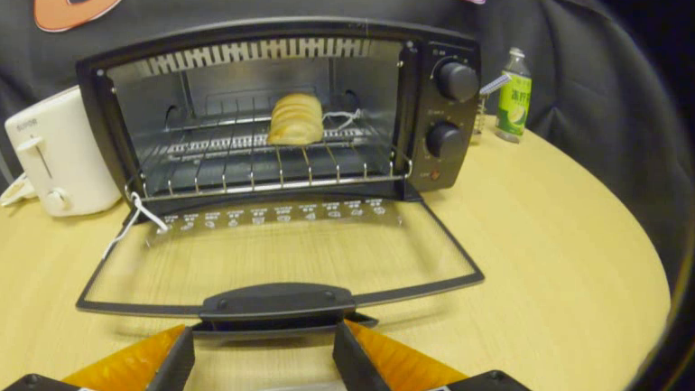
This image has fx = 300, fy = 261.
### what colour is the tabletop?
The tabletop is a light yellowish wood colour.

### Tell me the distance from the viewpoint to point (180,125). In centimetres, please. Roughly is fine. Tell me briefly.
Point (180,125) has a depth from the camera of 33 cm.

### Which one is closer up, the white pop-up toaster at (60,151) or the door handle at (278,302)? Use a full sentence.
Between the door handle at (278,302) and the white pop-up toaster at (60,151), the nearer to the camera turns out to be the door handle.

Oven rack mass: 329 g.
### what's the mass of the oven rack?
The oven rack's mass is 329 g.

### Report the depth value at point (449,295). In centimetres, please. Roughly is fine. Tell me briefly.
Looking through the camera, point (449,295) is about 21 cm away.

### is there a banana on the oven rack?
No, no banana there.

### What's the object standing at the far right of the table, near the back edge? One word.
Bottle

